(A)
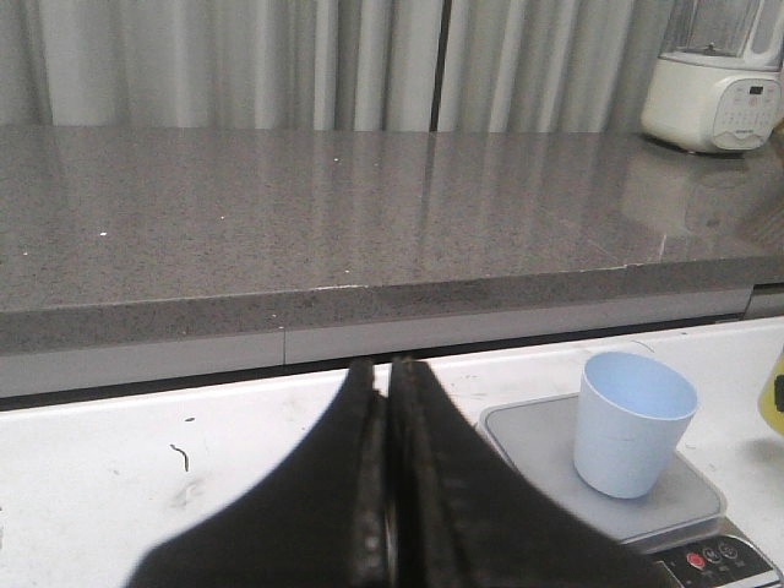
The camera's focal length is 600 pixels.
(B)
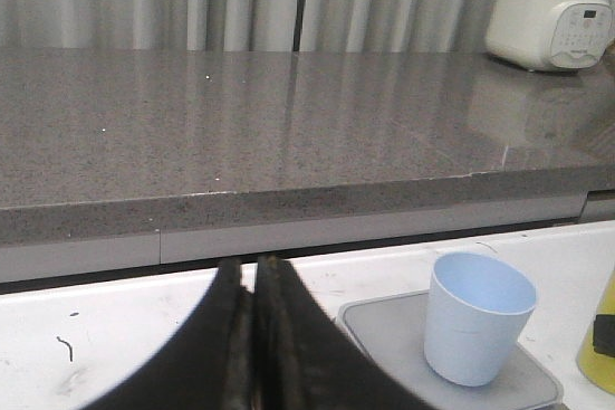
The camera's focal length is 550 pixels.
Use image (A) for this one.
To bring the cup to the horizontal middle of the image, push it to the left.
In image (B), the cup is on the right.
